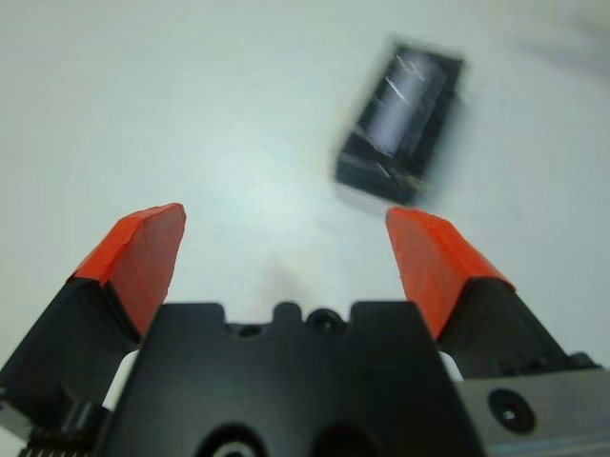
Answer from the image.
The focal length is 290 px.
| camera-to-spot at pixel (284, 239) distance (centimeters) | 20 |
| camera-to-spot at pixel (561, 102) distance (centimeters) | 21 |
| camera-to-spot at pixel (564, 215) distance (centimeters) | 18 |
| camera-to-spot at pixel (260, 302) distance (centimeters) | 19 |
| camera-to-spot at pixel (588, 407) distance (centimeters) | 5 |
